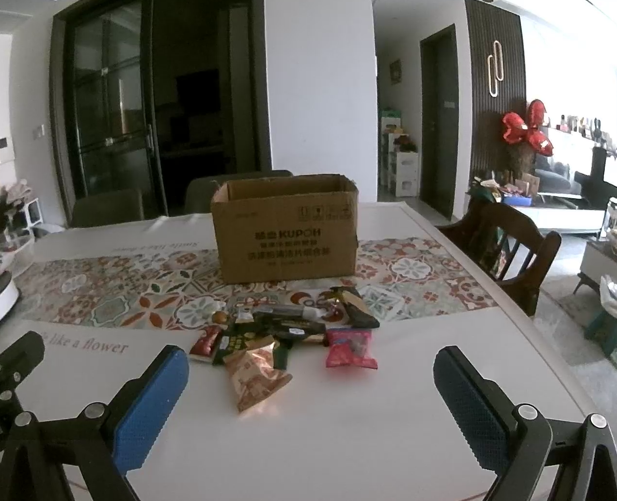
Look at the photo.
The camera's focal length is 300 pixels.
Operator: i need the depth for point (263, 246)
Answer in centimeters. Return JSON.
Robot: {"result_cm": 48.3}
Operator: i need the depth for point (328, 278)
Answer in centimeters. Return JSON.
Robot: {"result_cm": 51.7}
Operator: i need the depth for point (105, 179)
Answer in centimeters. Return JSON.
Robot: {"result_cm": 171.8}
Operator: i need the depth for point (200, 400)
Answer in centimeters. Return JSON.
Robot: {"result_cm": 28.6}
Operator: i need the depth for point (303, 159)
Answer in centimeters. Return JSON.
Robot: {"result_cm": 162.7}
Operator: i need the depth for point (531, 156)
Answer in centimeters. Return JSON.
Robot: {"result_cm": 220.7}
